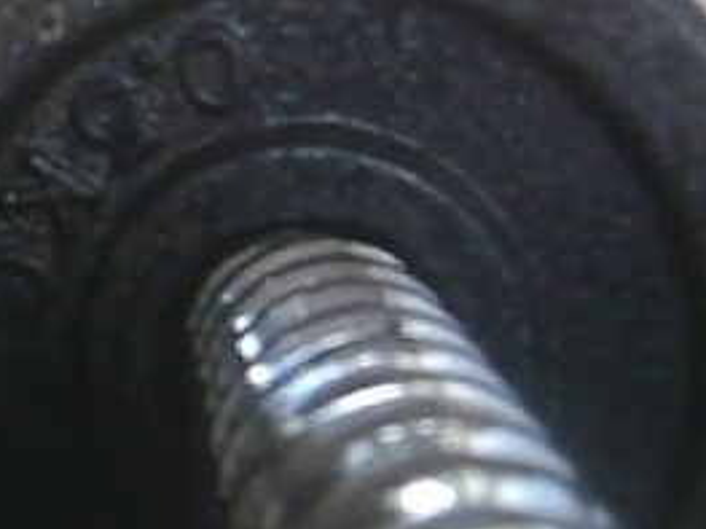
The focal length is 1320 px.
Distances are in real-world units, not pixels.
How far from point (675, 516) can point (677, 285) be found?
0.67 inches

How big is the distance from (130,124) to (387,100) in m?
0.02

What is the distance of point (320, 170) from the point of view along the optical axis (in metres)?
0.09

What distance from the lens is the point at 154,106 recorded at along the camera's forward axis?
0.301 ft

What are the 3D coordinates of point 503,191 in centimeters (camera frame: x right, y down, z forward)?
(1.1, -0.5, 9.7)

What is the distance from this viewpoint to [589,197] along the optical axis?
98mm

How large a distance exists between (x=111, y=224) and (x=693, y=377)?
0.04m

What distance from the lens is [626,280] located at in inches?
3.93

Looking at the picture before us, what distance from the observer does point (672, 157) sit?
0.321ft

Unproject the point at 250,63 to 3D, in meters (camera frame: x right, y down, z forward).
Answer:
(-0.007, -0.014, 0.092)

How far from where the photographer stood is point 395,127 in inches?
3.72

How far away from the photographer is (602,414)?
0.335 feet

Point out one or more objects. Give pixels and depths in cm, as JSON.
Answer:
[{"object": "black plate", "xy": [570, 127], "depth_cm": 9.6}]

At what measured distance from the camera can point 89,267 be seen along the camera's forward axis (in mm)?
94
